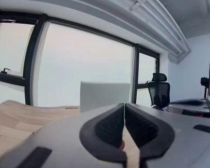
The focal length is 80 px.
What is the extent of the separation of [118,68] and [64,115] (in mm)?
1090

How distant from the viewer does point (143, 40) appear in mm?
1169

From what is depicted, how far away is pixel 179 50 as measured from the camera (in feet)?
5.264

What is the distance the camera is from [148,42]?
1209mm

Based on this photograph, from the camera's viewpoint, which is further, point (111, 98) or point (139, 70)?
point (139, 70)

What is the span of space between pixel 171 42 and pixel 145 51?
2.617 feet

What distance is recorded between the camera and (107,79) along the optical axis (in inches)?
52.66

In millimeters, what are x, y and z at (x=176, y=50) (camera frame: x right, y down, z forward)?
(2290, -979, 1670)

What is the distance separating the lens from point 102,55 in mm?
1240

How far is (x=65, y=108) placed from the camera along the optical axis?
77.0 cm

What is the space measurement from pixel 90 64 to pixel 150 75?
149.0 centimetres

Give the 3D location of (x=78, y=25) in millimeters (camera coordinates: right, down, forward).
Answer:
(-438, -834, 950)

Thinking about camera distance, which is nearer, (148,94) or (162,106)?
(162,106)

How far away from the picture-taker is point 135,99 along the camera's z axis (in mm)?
1528

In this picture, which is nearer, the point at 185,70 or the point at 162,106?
the point at 162,106

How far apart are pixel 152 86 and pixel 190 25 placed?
291.7 centimetres

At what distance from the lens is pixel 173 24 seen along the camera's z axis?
71.8 centimetres
